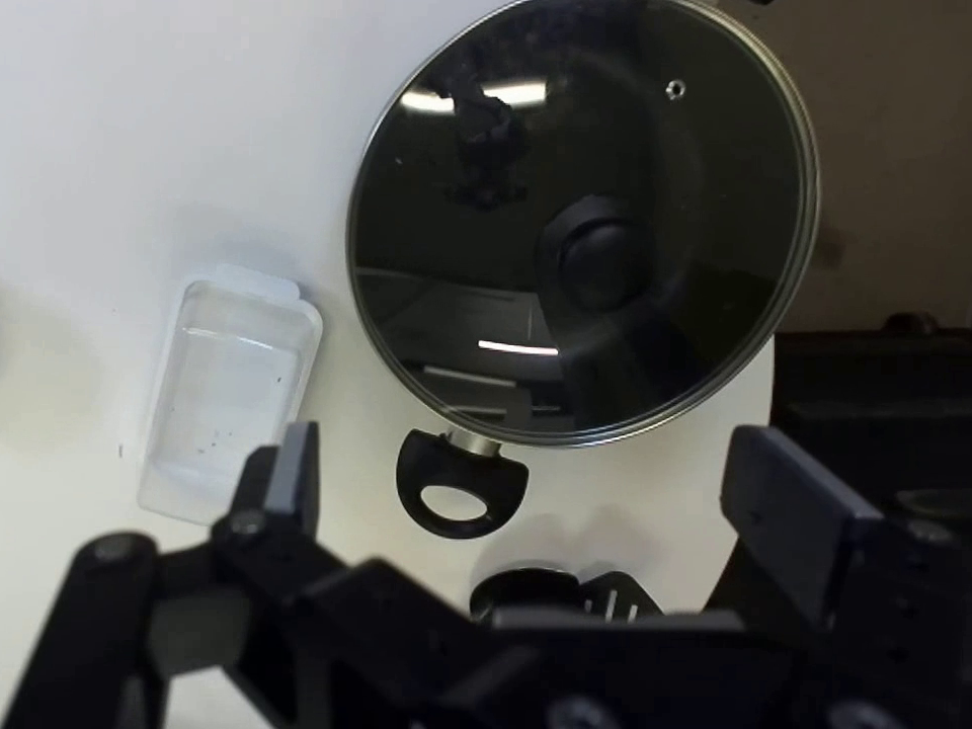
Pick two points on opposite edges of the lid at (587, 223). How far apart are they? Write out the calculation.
True size: about 24.2 cm
Edges: (347, 223), (817, 223)
Size in the image = 817 - 347 = 470 px
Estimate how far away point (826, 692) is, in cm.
7.6
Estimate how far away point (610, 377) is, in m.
0.49
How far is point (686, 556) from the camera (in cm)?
62.4
